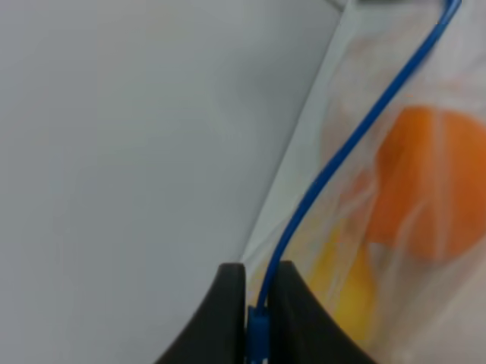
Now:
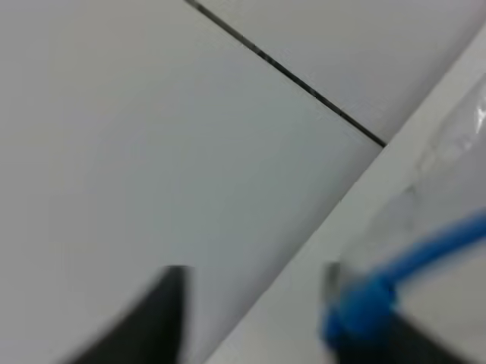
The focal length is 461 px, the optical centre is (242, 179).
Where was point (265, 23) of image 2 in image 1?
out of view
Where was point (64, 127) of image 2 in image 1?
out of view
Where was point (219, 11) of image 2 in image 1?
out of view
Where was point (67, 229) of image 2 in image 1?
out of view
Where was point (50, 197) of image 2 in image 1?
out of view
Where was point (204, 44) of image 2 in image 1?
out of view
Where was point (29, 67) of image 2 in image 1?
out of view
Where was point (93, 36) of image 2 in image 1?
out of view
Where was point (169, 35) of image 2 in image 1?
out of view
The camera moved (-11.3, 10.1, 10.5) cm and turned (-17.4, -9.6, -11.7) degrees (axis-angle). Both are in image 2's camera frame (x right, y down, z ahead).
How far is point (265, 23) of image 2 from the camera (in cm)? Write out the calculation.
Same point in image 1: out of view, so can't triangulate
Depth ≈ 25.5 cm
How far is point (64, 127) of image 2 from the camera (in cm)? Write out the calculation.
Same point in image 1: out of view, so can't triangulate
Depth ≈ 26.2 cm
